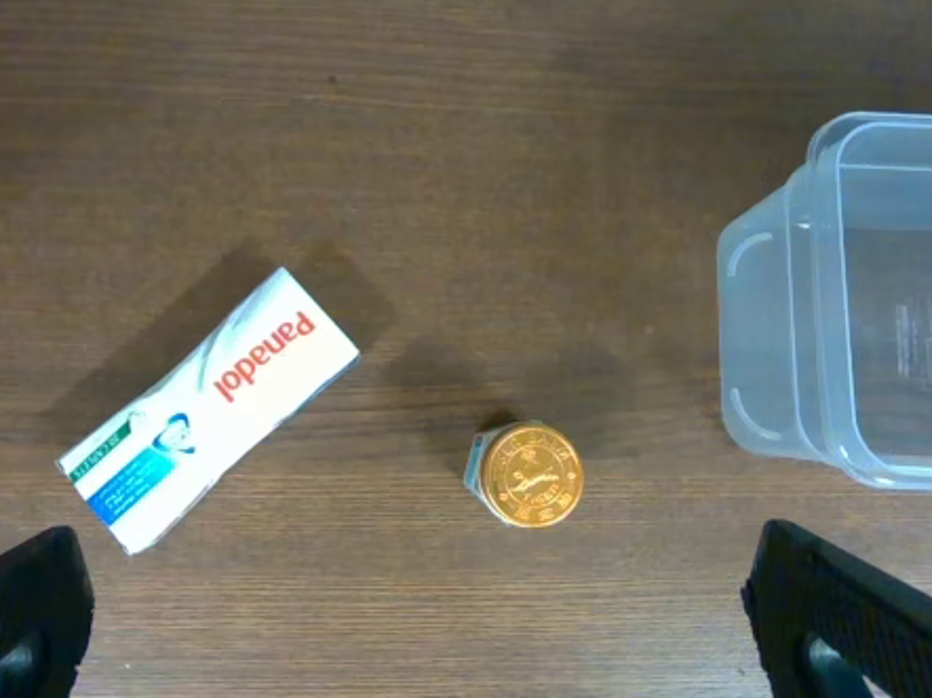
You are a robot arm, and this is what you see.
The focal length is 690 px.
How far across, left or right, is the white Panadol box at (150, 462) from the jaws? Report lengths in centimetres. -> left: 10.9 centimetres
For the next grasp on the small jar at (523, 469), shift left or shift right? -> right
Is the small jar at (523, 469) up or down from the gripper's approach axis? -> down
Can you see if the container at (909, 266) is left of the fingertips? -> no
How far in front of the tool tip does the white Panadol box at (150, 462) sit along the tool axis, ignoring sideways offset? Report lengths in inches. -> 5.8 inches
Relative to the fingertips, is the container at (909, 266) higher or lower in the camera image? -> higher
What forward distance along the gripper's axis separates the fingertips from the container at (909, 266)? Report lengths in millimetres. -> 248 millimetres
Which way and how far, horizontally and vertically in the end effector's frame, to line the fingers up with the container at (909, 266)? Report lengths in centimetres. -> right: 24.3 centimetres / down: 5.4 centimetres
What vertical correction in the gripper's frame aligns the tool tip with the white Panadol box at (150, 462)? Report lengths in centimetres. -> down: 9.8 centimetres
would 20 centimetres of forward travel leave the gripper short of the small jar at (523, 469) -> no
